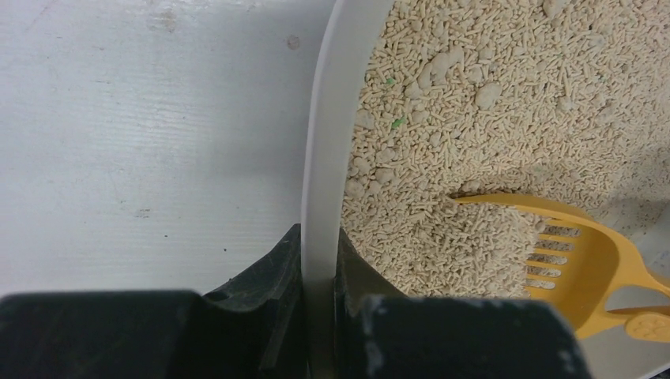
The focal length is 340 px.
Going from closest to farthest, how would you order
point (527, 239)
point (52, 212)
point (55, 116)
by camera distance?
1. point (55, 116)
2. point (52, 212)
3. point (527, 239)

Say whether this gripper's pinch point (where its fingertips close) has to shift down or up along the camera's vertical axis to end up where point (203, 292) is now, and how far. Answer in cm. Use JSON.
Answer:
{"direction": "down", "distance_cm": 5.0}

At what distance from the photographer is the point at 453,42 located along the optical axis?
7.14 inches

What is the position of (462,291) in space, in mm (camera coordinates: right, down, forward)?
(95, 72, 249)

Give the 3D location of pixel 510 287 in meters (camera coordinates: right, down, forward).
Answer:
(0.134, 0.070, 0.255)

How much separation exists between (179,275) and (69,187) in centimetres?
8.0

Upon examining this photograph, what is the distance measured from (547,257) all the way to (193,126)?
0.25 meters

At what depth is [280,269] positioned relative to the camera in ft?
0.31

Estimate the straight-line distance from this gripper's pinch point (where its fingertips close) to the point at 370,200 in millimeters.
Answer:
64

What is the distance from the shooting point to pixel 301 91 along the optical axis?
0.600ft

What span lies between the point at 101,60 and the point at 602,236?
29.4 centimetres

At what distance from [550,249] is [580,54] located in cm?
13.1

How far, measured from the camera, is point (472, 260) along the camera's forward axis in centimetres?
24.2

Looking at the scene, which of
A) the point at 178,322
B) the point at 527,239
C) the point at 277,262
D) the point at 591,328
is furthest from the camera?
the point at 527,239

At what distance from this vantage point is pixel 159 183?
18.9 centimetres

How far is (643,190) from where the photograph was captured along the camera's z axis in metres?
0.26

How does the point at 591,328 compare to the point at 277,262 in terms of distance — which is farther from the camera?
the point at 591,328

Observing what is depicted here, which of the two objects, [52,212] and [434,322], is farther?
[52,212]

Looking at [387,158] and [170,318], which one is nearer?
[170,318]

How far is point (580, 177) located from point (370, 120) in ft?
0.54

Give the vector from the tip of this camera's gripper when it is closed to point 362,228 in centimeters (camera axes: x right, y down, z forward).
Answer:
(2.3, 0.4, 6.1)

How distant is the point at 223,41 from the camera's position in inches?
6.47

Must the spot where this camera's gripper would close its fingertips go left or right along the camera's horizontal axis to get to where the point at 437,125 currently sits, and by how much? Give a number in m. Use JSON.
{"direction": "right", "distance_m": 0.066}

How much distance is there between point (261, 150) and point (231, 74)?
43 mm

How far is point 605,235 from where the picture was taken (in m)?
0.21

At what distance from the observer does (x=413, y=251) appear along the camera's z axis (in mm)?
228

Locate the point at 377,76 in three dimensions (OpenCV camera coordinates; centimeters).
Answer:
(2.3, -6.1, 17.8)
